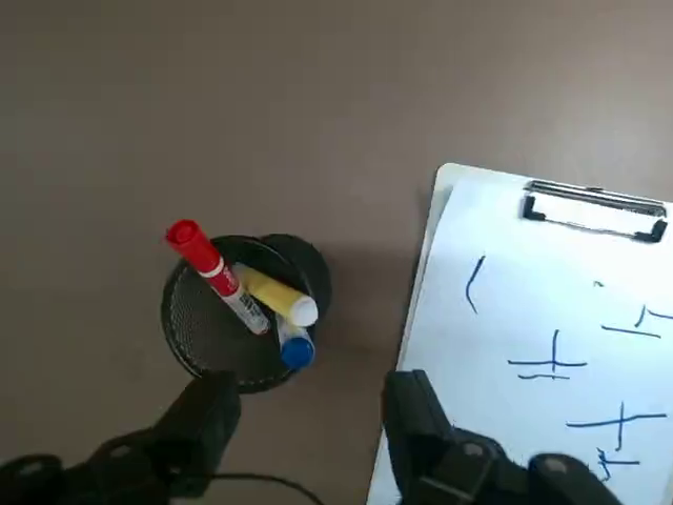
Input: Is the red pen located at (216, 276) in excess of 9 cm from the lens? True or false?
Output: True.
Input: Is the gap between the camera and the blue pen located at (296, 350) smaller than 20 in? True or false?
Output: True.
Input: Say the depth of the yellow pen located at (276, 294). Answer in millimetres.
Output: 222 mm.
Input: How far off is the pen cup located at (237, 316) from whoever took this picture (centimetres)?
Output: 28 cm.
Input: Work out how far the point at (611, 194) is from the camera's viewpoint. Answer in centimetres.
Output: 29 cm.
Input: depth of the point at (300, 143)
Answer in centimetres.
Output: 31 cm.
